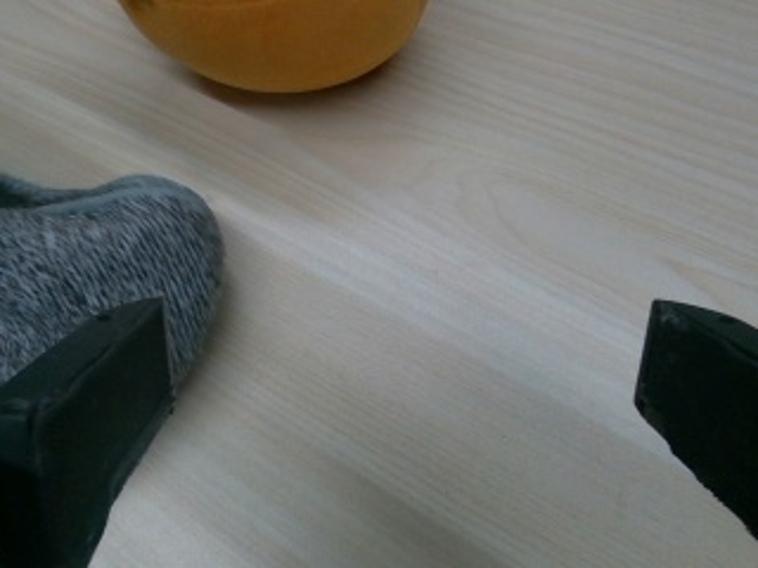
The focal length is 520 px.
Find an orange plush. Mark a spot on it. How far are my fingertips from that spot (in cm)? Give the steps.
Where the fingertips would meet: pixel (397, 313), depth ≈ 11.2 cm
Orange plush: pixel (275, 46), depth ≈ 18.9 cm
Forward = object depth - fingertip depth = 18.9 - 11.2 = 7.7 cm
Right of the fingertips ≈ -3.9 cm
Down from the fingertips ≈ -9.4 cm
Straight-line distance = √(forward² + right² + down²) = √(7.7² + (-3.9)² + (-9.4)²) = 12.8 cm
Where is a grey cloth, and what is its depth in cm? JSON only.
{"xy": [84, 252], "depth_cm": 15.4}
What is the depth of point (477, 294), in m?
0.185
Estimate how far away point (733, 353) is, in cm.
7.4
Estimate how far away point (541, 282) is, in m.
0.186
